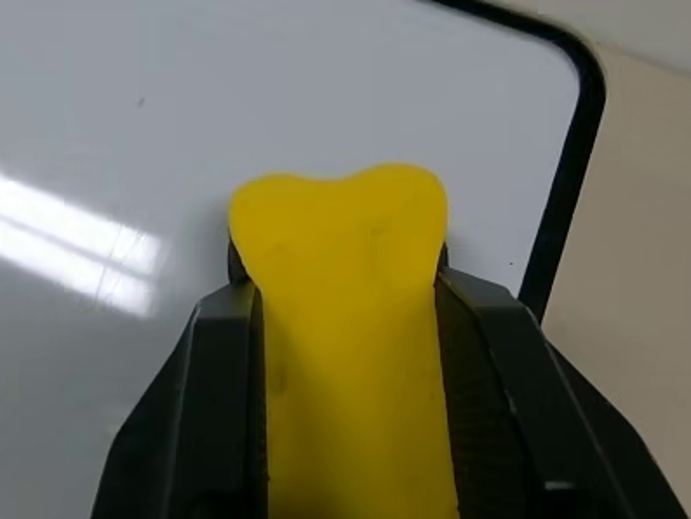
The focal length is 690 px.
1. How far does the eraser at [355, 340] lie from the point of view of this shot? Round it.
about 9 cm
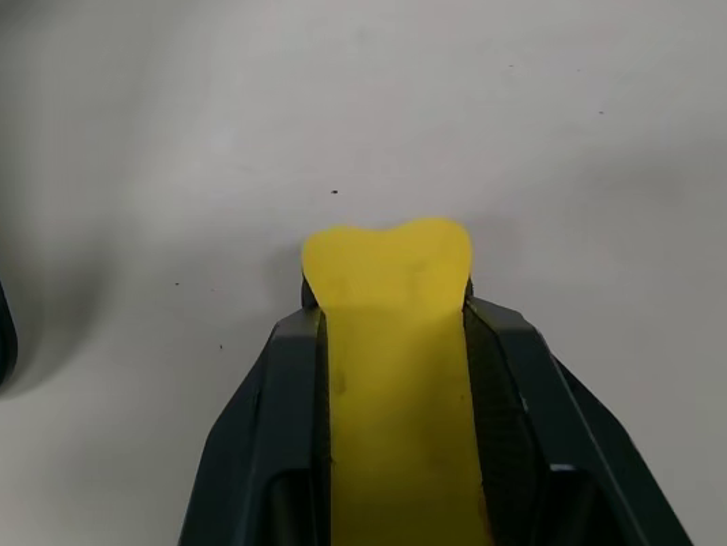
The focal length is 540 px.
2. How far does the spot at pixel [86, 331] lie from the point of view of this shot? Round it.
about 10 cm
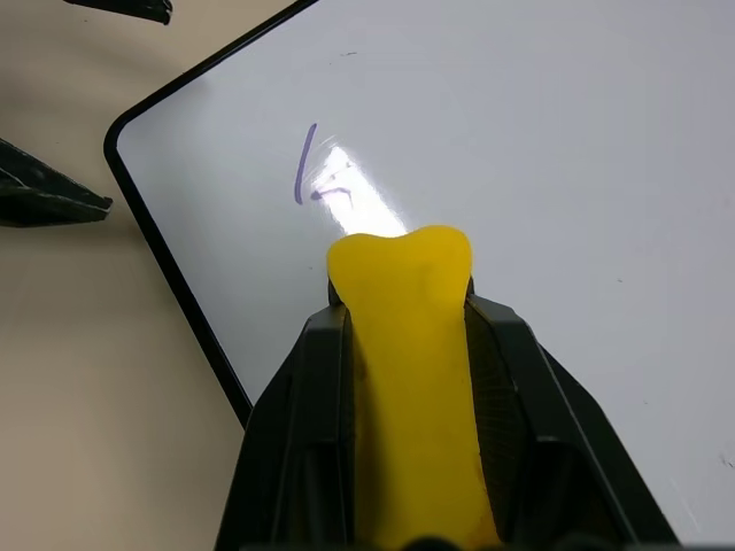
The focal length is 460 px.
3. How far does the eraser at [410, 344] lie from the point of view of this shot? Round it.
about 9 cm
